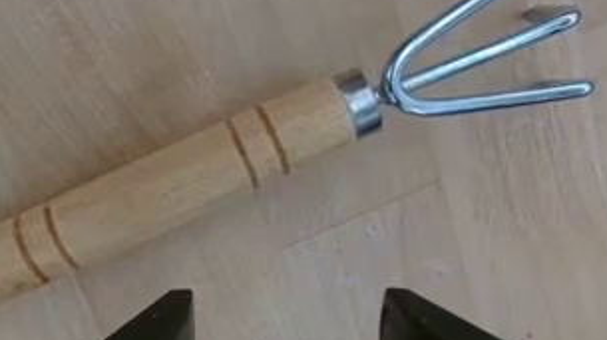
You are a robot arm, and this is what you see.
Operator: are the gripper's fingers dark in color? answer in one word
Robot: yes
Operator: depth of the three-pronged rake @ column 239, row 171
Round it. Reply in plain English.
Robot: Depth: 5 inches.
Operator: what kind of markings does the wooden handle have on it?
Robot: it has pairs of dark brown rings going around it.
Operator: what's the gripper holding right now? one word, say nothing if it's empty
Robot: nothing
